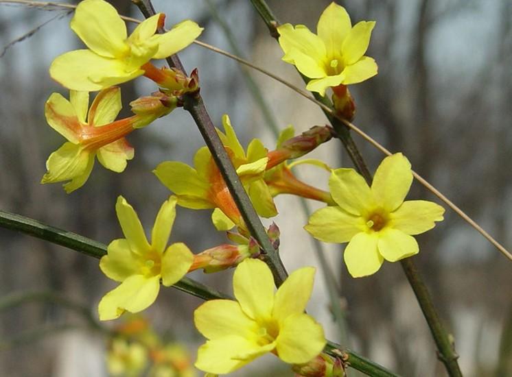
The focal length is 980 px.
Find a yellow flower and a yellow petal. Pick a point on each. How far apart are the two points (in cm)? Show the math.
Yellow flower: at (374, 216), depth ≈ 18.0 cm
Yellow petal: at (90, 70), depth ≈ 16.6 cm
Difference in the image plane ≈ 5.6 cm
Depth difference = 18.0 - 16.6 = 1.4 cm
Distance = √(difference in the image plane² + depth difference²) = √(5.6² + 1.4²) = 5.8 cm
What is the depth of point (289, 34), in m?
0.183
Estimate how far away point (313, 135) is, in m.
0.198
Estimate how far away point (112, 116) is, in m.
0.190
